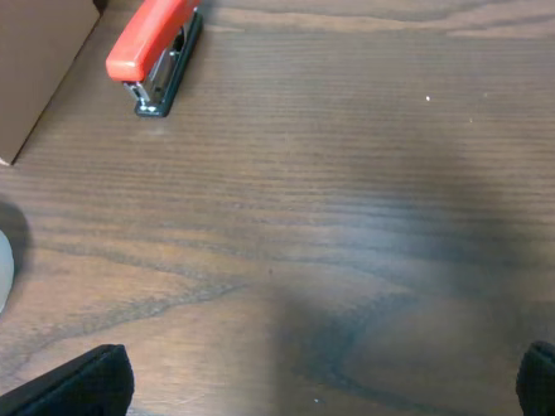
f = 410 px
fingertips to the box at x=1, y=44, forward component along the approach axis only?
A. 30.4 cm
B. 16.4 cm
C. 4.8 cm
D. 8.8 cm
B

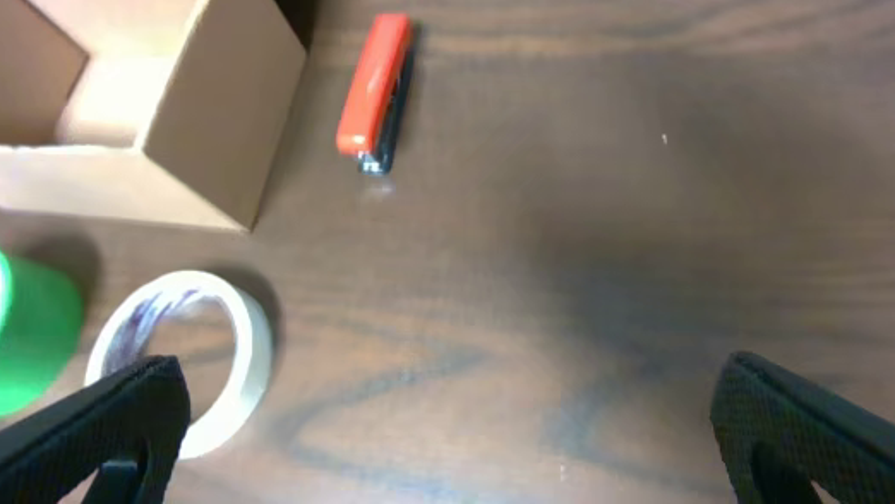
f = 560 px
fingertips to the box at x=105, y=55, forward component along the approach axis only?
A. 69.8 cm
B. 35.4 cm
B

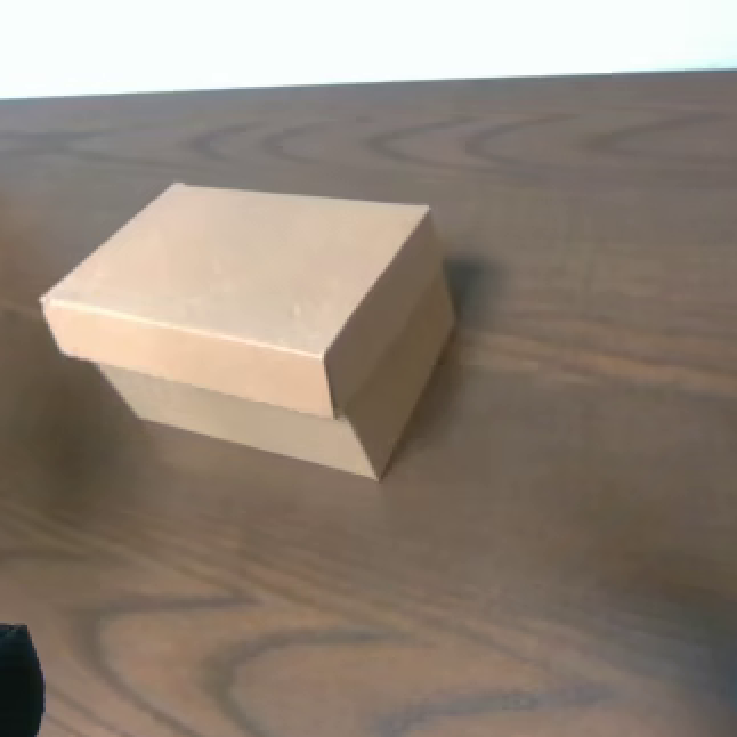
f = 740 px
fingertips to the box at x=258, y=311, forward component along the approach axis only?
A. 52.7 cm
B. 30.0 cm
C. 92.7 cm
B

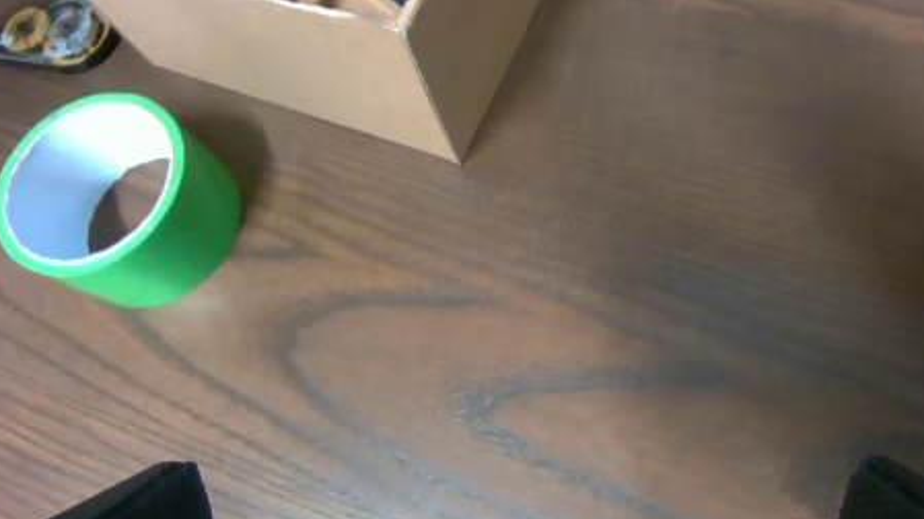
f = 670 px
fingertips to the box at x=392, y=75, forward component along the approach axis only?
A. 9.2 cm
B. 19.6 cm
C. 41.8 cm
B

